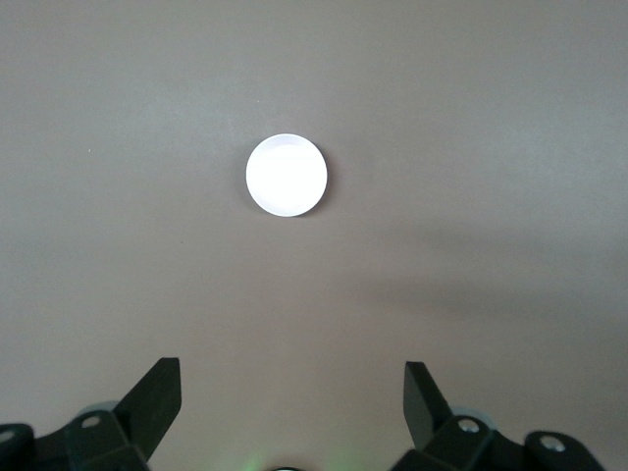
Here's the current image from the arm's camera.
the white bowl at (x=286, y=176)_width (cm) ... 12
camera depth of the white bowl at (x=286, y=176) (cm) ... 60
